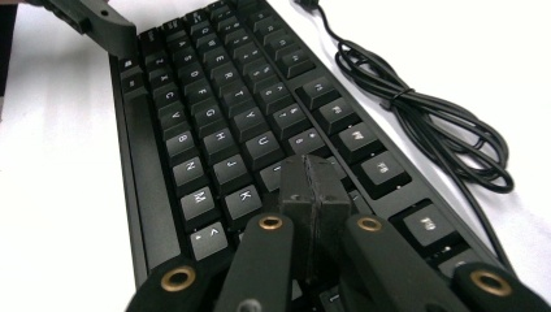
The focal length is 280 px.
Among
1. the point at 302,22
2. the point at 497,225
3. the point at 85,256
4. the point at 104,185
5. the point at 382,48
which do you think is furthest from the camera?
the point at 302,22

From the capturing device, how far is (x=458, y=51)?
180mm

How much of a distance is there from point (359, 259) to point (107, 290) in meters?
0.125

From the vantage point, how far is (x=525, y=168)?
13.3cm

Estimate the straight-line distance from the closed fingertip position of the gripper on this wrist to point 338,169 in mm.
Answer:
22

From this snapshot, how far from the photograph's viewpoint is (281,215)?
0.073m

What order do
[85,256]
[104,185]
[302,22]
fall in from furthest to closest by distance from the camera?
[302,22] > [104,185] > [85,256]

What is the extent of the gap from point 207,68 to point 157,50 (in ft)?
0.157

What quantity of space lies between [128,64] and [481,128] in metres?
0.219

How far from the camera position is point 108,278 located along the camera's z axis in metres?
0.134

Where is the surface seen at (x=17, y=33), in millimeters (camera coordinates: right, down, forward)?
(-262, -126, 286)

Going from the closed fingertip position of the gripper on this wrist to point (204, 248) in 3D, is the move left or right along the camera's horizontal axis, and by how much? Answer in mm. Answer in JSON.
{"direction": "left", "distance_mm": 38}

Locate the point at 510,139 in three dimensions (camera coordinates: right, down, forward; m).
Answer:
(0.119, -0.009, 0.142)

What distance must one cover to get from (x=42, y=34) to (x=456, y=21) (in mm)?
367

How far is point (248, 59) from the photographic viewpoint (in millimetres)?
175

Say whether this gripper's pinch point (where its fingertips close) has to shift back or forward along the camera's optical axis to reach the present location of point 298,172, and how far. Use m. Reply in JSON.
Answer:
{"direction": "back", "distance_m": 0.022}

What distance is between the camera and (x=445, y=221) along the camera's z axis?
0.339ft

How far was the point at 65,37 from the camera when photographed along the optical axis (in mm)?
268

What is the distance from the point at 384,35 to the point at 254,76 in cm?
10.4

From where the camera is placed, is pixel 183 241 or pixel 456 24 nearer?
pixel 183 241

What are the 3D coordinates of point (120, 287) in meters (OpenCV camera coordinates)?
(-0.072, 0.061, 0.130)

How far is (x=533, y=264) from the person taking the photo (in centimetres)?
11.1

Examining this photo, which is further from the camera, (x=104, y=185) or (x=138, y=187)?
(x=104, y=185)

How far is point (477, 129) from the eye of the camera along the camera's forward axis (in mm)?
138

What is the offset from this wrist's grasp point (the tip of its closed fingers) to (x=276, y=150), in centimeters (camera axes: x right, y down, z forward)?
(-0.8, -1.2, 2.2)

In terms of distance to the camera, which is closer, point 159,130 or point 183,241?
point 183,241
